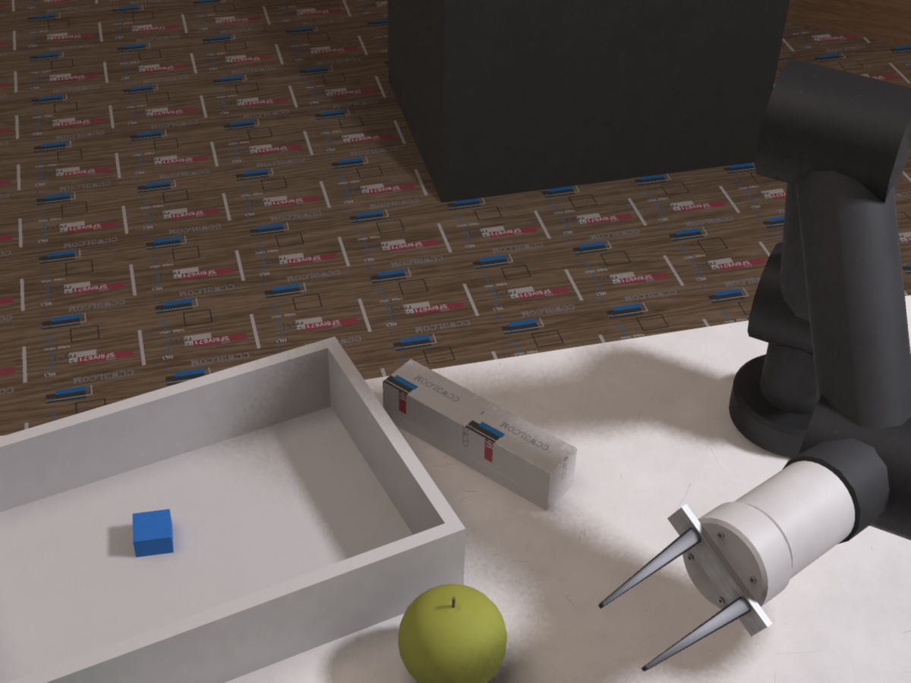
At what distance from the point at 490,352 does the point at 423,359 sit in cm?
13.6

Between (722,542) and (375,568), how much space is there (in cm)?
29.3

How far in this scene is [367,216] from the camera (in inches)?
123.75

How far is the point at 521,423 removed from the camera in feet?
4.002

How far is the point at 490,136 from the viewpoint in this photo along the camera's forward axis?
3105mm

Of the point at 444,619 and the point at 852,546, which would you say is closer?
the point at 444,619

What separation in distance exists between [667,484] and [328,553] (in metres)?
0.308

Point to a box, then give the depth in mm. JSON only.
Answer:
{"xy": [480, 434], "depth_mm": 1208}

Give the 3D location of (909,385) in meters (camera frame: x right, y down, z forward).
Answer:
(0.323, 0.031, 0.987)

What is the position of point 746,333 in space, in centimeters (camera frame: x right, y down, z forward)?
(29.3, -0.8, 139.6)

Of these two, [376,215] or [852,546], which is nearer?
[852,546]

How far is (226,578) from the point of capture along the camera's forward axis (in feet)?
3.728

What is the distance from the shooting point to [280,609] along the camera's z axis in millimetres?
1040

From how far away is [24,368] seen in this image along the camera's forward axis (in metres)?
2.725

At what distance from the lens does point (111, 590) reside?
1.125 m

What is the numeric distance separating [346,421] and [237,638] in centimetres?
27.8

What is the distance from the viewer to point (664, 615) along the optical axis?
1.120 metres

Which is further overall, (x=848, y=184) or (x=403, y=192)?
(x=403, y=192)
